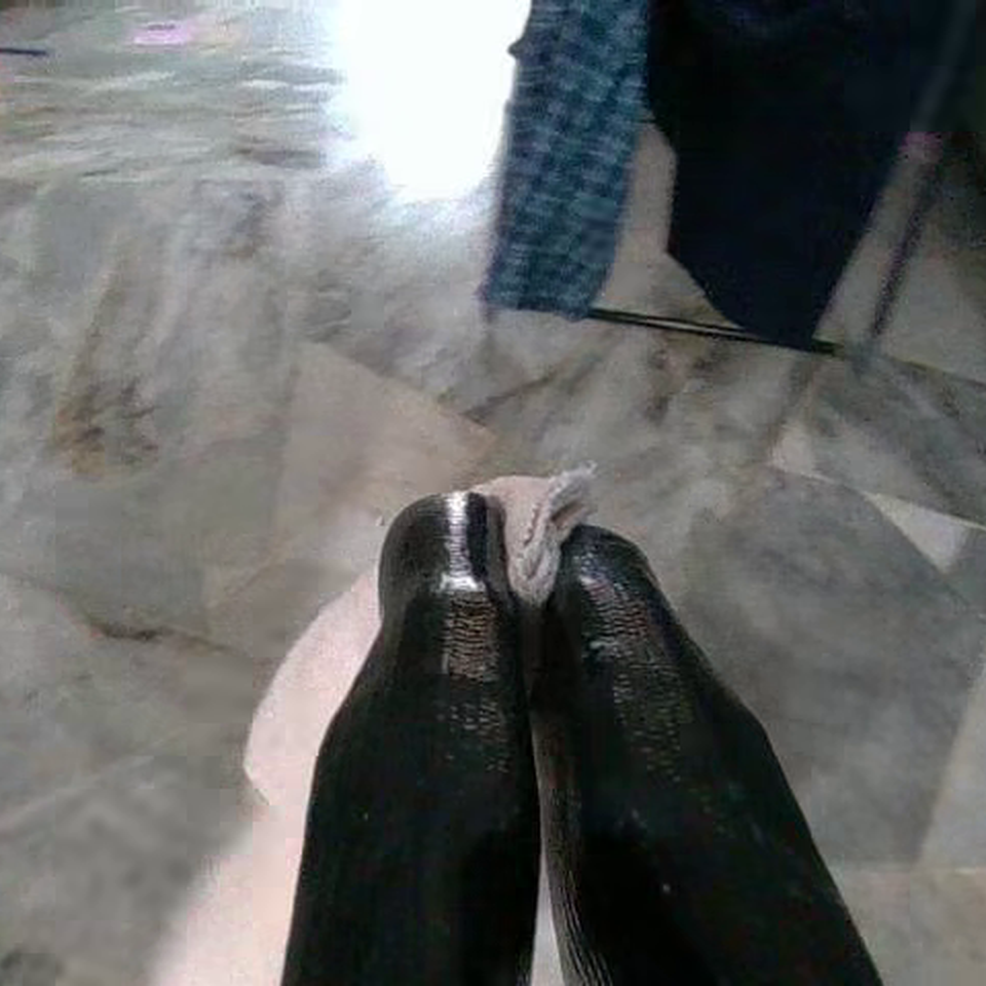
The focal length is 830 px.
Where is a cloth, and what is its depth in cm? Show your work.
Pixel: (576, 111)
Edges: (507, 145), (629, 162)
Apparent span = √((629 − 507)² + (162 − 145)²) = 123 px
True span ≈ 8.7 cm
Depth = focal length × true span / apparent span = 830 × 8.7 / 123 = 58.7 cm
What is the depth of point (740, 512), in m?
1.030
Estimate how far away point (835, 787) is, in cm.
82.0
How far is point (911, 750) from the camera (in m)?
0.849
